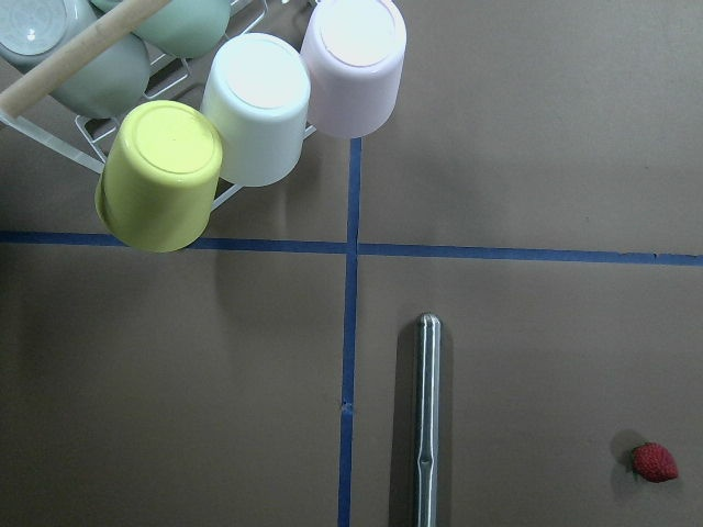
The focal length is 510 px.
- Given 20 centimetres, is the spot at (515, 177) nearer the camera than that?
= no
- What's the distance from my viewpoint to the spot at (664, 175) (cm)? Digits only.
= 45.1
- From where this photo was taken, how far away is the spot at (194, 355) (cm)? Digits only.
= 42.9
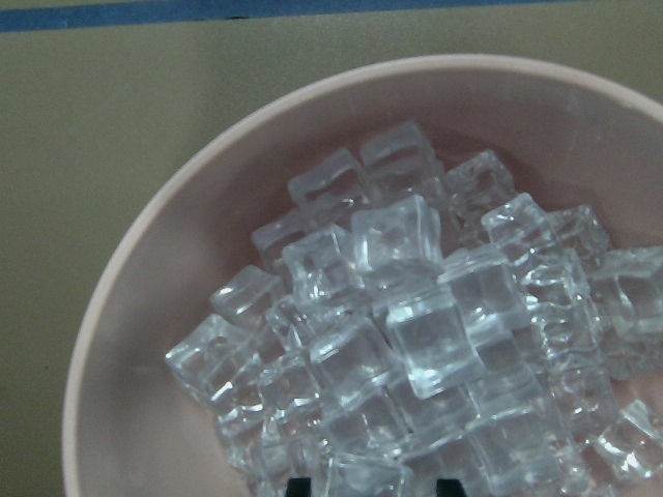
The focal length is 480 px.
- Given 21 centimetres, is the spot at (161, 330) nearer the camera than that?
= yes
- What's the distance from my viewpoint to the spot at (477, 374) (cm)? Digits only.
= 15.4
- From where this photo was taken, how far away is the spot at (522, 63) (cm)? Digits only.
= 11.5
